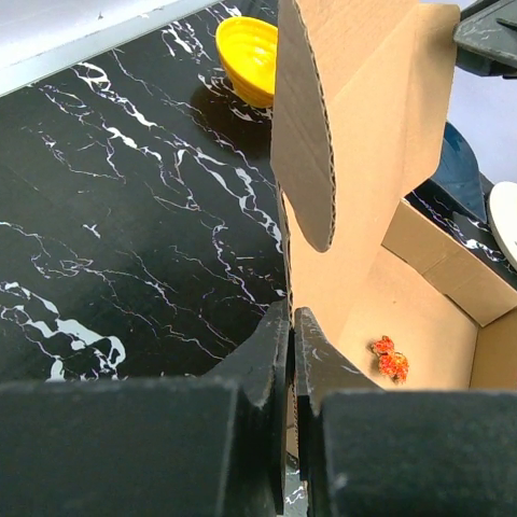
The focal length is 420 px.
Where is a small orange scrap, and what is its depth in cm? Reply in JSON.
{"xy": [392, 361], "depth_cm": 39.4}
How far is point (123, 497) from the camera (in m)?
0.029
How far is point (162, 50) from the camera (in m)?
0.458
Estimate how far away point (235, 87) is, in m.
0.465
